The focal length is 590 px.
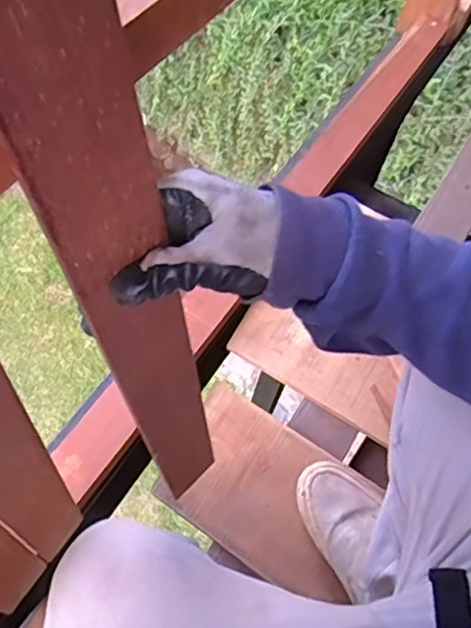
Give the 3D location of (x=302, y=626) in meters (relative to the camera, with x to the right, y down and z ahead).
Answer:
(0.048, 0.232, 0.468)

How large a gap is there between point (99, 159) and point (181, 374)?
0.871ft

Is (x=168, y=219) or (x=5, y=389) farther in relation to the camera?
(x=5, y=389)

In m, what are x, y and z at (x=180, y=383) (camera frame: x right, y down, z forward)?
(-0.048, 0.059, 0.511)

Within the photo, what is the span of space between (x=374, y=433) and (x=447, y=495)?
42.2 centimetres

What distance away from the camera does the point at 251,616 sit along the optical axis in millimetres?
478

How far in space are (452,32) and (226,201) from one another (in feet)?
4.288

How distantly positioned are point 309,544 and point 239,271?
22.21 inches

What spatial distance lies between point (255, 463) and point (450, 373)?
49.0 cm

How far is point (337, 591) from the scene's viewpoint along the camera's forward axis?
2.517 ft

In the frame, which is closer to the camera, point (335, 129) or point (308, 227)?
point (308, 227)

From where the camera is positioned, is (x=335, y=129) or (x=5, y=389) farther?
(x=335, y=129)

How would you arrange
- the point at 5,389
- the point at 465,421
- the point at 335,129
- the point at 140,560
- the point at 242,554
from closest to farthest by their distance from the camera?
the point at 5,389, the point at 465,421, the point at 140,560, the point at 242,554, the point at 335,129

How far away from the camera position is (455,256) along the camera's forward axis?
0.373 m

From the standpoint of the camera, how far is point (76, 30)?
21.0cm

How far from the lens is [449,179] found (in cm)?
117.5

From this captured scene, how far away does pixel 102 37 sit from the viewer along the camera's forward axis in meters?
0.222

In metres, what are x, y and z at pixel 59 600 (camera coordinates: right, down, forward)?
(-0.159, 0.255, 0.538)

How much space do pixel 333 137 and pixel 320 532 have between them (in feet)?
2.377

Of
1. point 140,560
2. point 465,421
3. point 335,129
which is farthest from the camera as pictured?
point 335,129

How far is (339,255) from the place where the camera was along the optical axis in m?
0.349

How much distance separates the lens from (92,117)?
243mm

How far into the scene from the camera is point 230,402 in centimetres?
88.4
